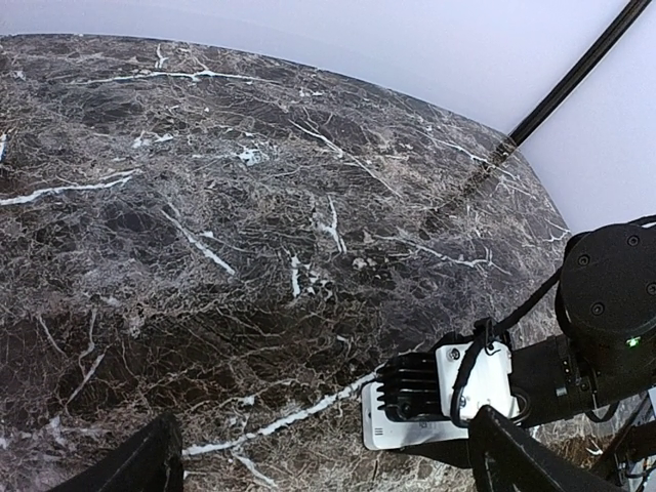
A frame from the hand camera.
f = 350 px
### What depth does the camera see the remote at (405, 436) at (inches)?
9.0 inches from the camera.

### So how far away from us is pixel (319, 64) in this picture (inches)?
Looks like 22.2 inches.

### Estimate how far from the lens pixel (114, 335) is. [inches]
It's 8.3 inches away.

